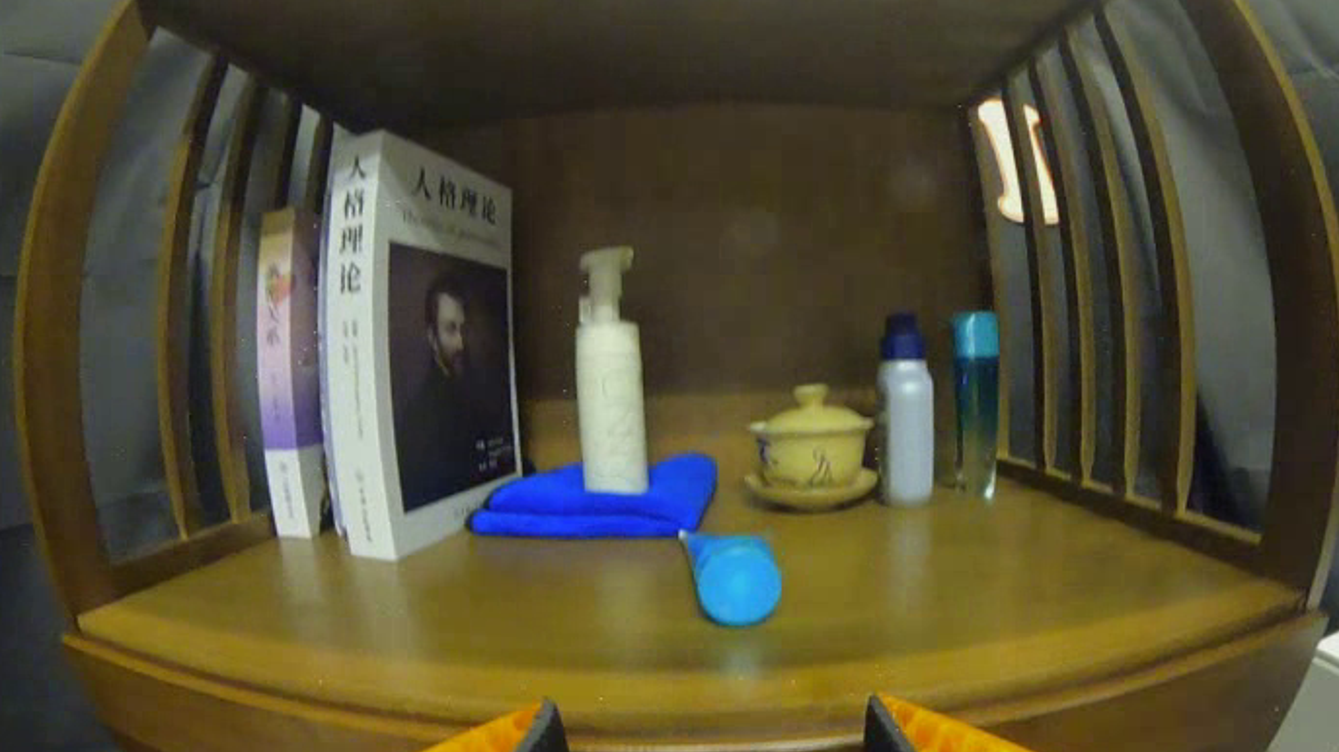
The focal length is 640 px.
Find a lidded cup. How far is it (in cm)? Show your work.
Location: (811, 449)
Opposite edges: (757, 448), (866, 448)
Size in the image = 866 − 757 = 109 px
True size ≈ 6.9 cm
Distance = focal length × true size / size in the image = 640 × 6.9 / 109 = 40.5 cm
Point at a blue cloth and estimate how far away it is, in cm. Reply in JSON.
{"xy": [593, 499], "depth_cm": 36.5}
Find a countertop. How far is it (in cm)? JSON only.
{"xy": [531, 630], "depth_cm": 22.6}
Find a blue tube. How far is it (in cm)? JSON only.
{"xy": [731, 575], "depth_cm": 22.2}
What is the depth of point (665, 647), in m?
0.21
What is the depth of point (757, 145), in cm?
48.1
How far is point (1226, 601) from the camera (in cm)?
18.1
